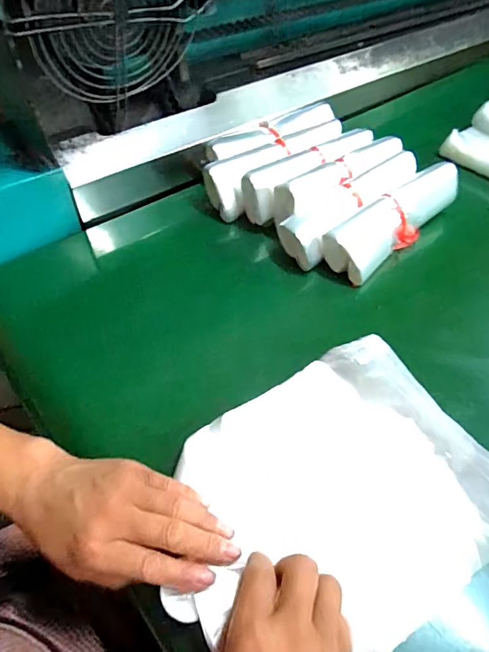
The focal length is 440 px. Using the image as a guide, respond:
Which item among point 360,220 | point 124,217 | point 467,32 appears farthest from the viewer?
point 467,32

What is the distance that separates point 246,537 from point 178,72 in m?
0.569

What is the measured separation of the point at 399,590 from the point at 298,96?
62.2cm

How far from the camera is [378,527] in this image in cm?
34.4

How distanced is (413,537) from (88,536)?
23.6cm

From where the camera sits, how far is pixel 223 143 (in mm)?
580

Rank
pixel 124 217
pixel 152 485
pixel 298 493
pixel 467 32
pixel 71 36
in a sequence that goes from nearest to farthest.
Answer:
pixel 152 485
pixel 298 493
pixel 71 36
pixel 124 217
pixel 467 32

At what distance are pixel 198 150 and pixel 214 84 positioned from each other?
4.45 inches

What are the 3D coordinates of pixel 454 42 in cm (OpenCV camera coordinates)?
(37.9, -51.1, 77.3)

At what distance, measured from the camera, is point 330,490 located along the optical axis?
1.205ft

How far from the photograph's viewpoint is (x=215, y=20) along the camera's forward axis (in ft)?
1.664

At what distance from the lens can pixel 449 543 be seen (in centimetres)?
32.0

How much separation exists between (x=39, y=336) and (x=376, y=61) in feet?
2.153

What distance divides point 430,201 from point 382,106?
304mm

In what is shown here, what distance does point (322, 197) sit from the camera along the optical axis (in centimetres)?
51.3

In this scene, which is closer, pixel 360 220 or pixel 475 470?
pixel 475 470

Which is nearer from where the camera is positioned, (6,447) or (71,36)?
(6,447)

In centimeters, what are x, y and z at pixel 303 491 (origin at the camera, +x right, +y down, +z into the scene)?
(5.1, 14.1, 37.1)

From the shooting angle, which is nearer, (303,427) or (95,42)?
(303,427)

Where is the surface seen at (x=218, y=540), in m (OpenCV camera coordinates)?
(-0.017, 0.147, 0.303)

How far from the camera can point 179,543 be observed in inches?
11.46

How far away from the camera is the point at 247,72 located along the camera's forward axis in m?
0.639

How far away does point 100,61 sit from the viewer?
447 millimetres
